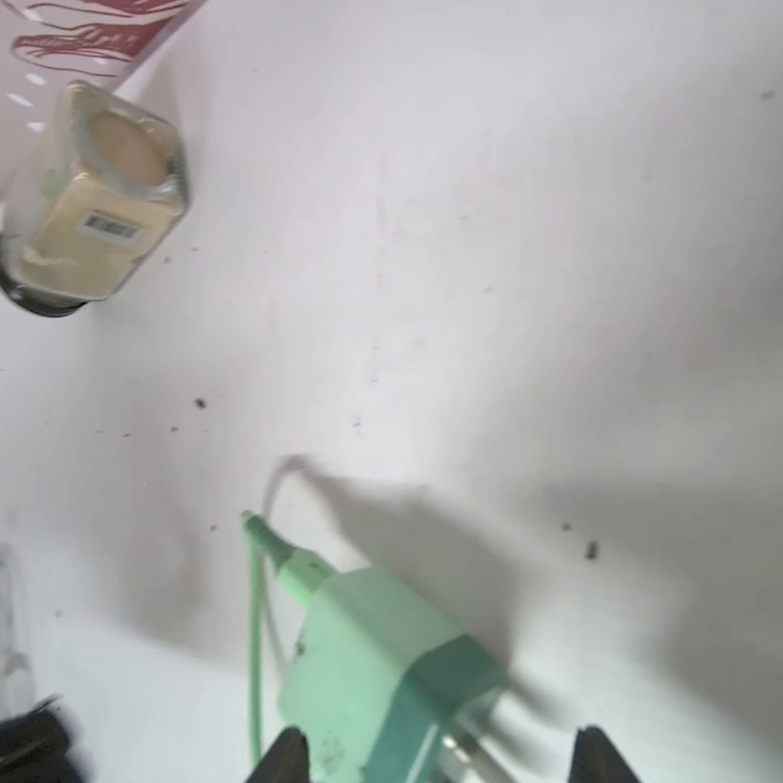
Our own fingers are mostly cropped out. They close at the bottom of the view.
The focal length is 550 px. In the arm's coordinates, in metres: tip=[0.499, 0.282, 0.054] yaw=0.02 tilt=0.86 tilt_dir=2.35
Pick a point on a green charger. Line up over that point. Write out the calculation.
Green charger: pixel (392, 688)
Going straight down, the gripper lands at: (540, 694)
Error right in the picture ≈ -0.020 m
Error up in the picture ≈ 0.004 m
Picture right, in the arm's axes = (cos(yaw), sin(yaw)) = (cos(0.02), sin(0.02)) = (1.000, 0.020)
Picture up, in the arm's axes = (-sin(yaw), cos(yaw)) = (-0.020, 1.000)
Move = error right · picture right + error up · picture up = -0.020 · (1.000, 0.020) + 0.004 · (-0.020, 1.000) = (-0.020, 0.004) m
Goal = tip + move = (0.499, 0.282) + (-0.020, 0.004) = (0.479, 0.286) m
Distance to move = √((-0.020)² + 0.004²) = 0.02040 m
Lined up to begin with (within 0.02 m)? 0.02040 ≥ 0.02, so no
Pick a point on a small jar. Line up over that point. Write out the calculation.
Small jar: pixel (94, 202)
Going straight down, the gripper lands at: (540, 694)
Error right in the picture ≈ -0.163 m
Error up in the picture ≈ 0.149 m
Picture right, in the arm's axes = (cos(yaw), sin(yaw)) = (cos(0.02), sin(0.02)) = (1.000, 0.020)
Picture up, in the arm's axes = (-sin(yaw), cos(yaw)) = (-0.020, 1.000)
Move = error right · picture right + error up · picture up = -0.163 · (1.000, 0.020) + 0.149 · (-0.020, 1.000) = (-0.166, 0.146) m
Goal = tip + move = (0.499, 0.282) + (-0.166, 0.146) = (0.333, 0.428) m
Distance to move = √((-0.166)² + 0.146²) = 0.221 m
Lined up to begin with (within 0.02 m)? 0.221 ≥ 0.02, so no
